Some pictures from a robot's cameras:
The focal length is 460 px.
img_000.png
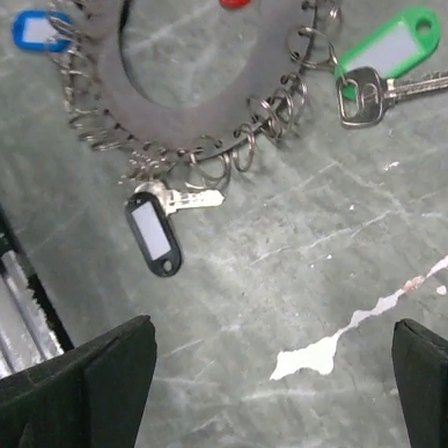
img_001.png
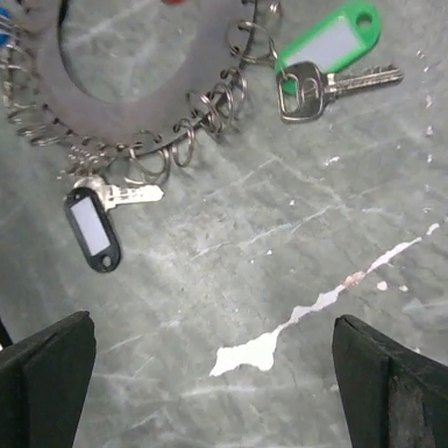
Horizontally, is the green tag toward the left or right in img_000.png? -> Right.
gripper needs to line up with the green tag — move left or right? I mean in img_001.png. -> Right.
